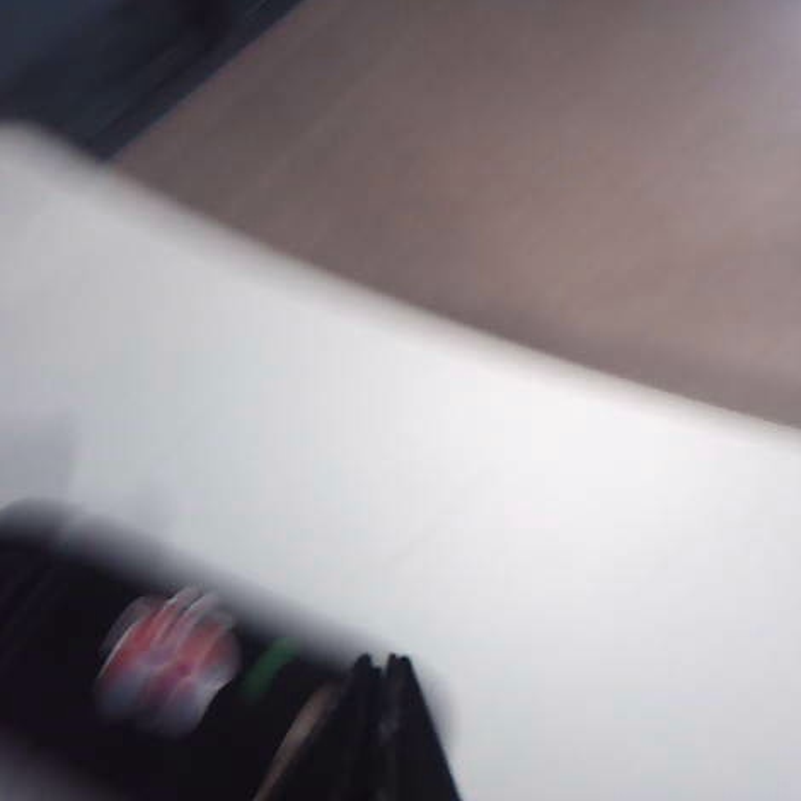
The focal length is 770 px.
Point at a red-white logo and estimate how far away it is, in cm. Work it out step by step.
Location: (171, 648)
Edges: (105, 639), (231, 678)
Apparent size = sqrt((231 - 105)**2 + (678 - 639)**2) = 132 px
Physical size ~ 5.2 cm
Distance from the camera = focal length * physical size / apparent size = 770 * 5.2 / 132 = 30.3 cm
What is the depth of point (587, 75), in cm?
189.1
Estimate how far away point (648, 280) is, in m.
1.489
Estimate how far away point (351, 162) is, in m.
1.707
